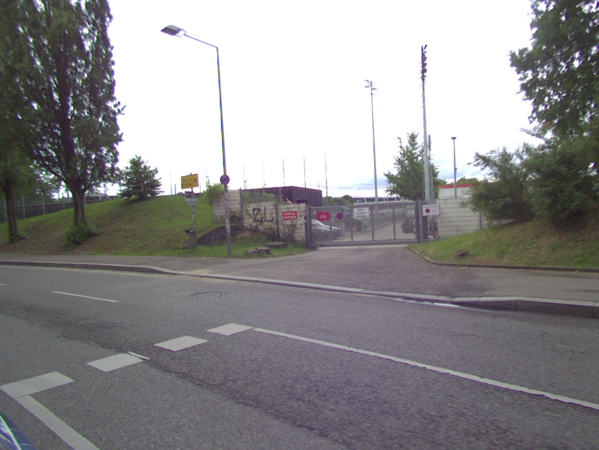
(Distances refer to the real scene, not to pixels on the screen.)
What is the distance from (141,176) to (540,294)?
100 ft

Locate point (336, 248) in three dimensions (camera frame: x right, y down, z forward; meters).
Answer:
(1.80, 1.09, 19.17)

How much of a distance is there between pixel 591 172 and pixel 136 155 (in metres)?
29.5

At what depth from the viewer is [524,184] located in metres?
12.3

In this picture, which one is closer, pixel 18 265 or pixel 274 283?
pixel 274 283

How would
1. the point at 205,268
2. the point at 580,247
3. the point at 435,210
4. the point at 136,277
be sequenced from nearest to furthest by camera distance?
the point at 580,247, the point at 136,277, the point at 205,268, the point at 435,210

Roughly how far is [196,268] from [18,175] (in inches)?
1042

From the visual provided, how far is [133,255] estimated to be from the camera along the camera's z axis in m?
19.4

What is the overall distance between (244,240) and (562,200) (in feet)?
48.2

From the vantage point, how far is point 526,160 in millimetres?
10866

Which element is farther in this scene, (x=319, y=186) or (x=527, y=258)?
(x=319, y=186)

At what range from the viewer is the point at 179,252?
19.3 meters

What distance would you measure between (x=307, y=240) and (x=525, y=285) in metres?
12.7

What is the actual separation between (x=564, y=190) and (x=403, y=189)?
191 feet

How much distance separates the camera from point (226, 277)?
11.2 meters

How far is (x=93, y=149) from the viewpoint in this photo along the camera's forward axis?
27.1 metres

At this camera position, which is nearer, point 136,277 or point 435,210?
point 136,277

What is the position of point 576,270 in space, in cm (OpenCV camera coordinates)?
(579, 93, 809)

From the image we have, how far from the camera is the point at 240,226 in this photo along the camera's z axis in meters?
22.2

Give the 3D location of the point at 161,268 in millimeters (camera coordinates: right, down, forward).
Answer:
(-4424, 1368, 13497)

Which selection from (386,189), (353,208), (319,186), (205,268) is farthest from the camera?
(386,189)

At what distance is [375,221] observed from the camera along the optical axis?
18784 mm

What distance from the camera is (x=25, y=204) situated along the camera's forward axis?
42.7m
